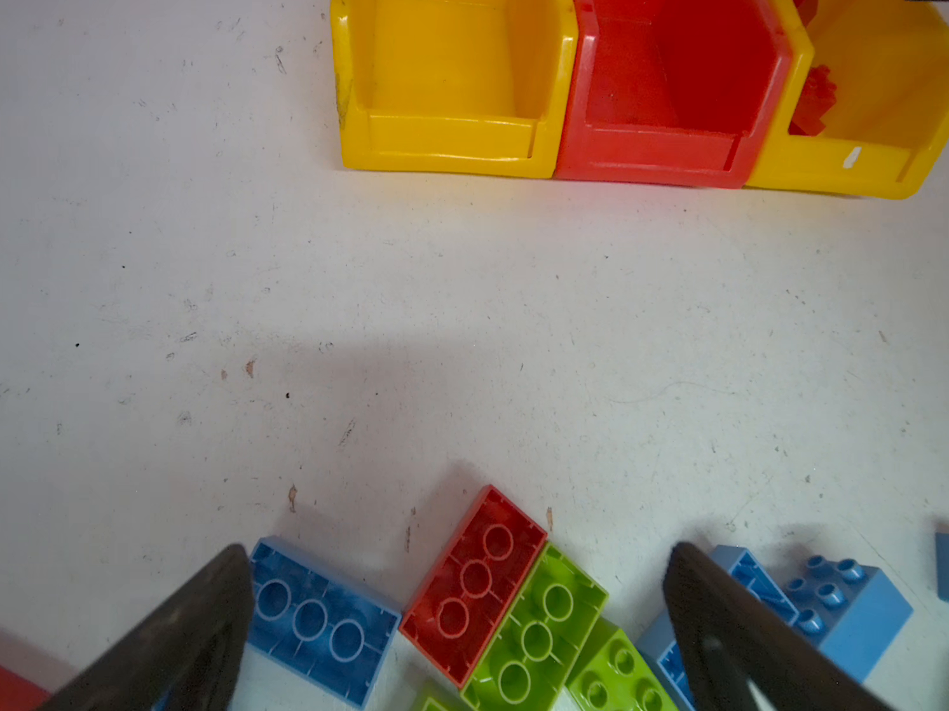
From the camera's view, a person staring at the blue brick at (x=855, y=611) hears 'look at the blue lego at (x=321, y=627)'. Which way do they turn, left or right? left
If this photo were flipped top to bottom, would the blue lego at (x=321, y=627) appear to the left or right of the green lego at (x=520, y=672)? left
